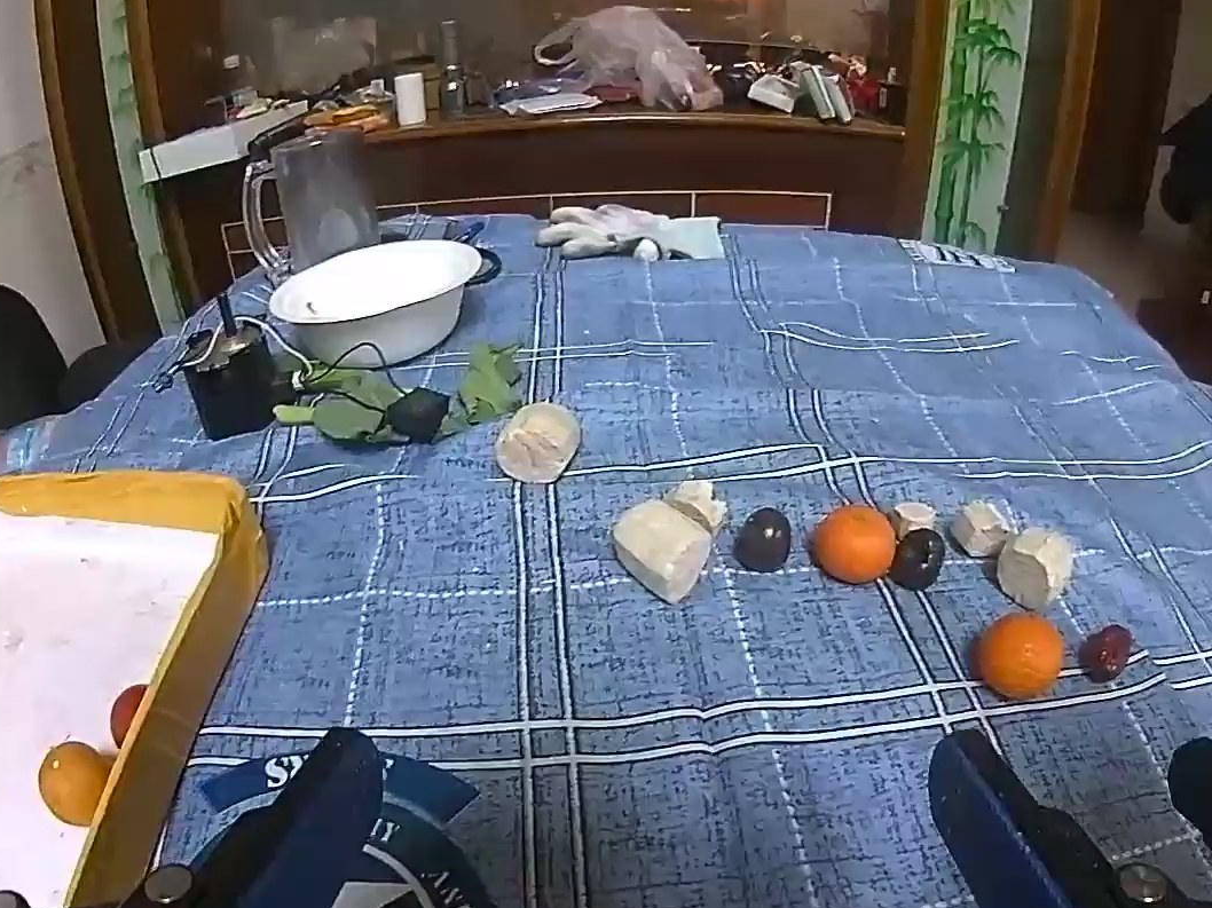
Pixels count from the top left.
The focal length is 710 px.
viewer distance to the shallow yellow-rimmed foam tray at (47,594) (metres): 0.27
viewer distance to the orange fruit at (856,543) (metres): 0.29
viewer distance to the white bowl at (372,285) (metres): 0.48
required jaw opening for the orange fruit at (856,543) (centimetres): 4
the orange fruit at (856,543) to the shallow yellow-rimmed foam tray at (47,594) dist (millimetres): 403
